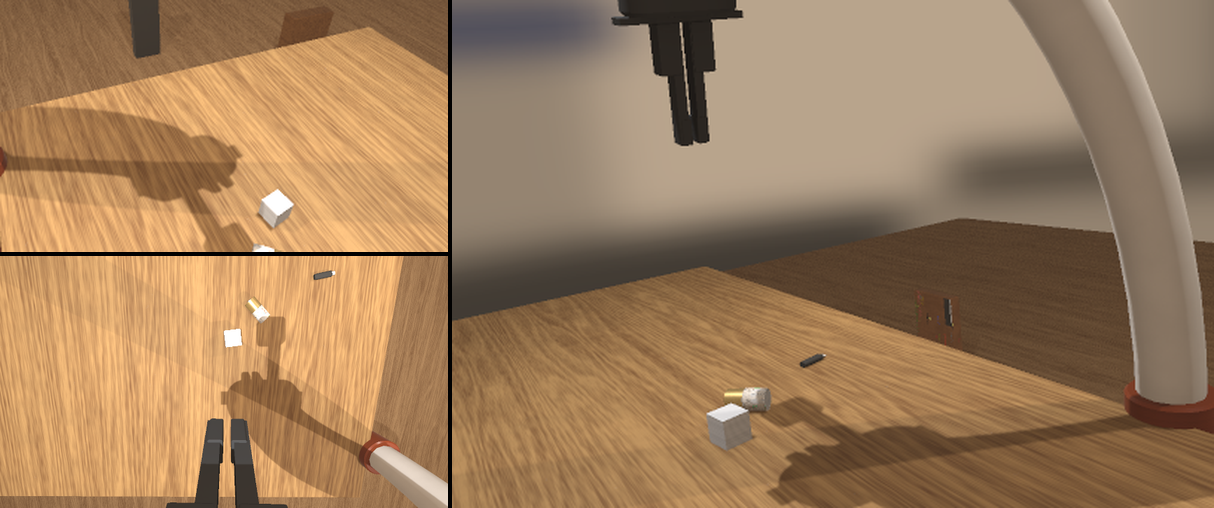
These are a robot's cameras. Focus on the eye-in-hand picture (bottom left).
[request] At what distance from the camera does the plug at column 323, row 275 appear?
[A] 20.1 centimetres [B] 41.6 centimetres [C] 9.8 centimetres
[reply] [B] 41.6 centimetres
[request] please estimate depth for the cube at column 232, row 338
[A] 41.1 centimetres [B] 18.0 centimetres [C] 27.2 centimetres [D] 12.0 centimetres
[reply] [A] 41.1 centimetres
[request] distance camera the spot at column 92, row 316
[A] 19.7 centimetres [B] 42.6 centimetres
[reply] [B] 42.6 centimetres
